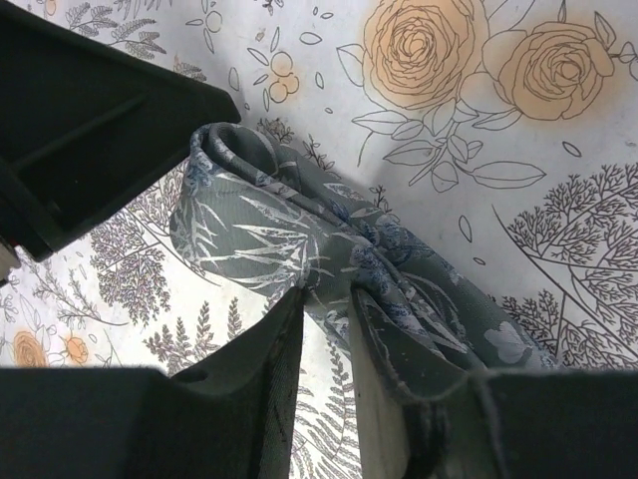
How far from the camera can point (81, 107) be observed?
5.11 inches

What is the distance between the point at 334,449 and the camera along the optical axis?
178 mm

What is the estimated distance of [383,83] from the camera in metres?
0.143

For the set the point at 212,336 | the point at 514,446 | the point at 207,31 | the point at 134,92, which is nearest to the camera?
the point at 514,446

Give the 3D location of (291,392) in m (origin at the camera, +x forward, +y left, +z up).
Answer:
(0.106, 0.007, -0.038)

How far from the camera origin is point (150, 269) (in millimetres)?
214

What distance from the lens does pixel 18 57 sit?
11.8cm

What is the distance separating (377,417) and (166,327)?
170 mm

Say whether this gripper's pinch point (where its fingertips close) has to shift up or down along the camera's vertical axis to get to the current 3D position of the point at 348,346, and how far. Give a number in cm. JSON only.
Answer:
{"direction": "down", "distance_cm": 2.0}

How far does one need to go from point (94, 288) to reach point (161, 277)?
0.056 m

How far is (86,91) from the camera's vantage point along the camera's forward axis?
0.427ft

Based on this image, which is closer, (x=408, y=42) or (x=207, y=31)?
(x=408, y=42)

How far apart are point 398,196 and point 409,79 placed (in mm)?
38

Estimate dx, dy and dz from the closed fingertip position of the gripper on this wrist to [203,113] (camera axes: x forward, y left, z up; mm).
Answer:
(8, 44, 66)

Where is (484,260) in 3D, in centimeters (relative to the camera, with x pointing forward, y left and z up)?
(13.6, -5.3, -0.7)

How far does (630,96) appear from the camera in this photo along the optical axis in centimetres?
11.1

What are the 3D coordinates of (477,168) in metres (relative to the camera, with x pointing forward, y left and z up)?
(0.133, -0.049, 0.022)

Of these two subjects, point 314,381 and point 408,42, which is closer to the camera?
point 408,42

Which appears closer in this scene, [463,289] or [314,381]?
[463,289]

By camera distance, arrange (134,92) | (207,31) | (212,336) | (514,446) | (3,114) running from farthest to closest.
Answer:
(212,336)
(207,31)
(134,92)
(3,114)
(514,446)

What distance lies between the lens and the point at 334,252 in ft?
0.439

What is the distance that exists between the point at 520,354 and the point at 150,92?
0.144 m

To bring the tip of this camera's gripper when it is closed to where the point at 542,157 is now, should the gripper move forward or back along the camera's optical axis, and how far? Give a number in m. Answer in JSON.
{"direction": "back", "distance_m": 0.026}

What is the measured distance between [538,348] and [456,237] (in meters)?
0.042

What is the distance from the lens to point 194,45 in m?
0.177

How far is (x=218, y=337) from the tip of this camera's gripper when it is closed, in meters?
0.074
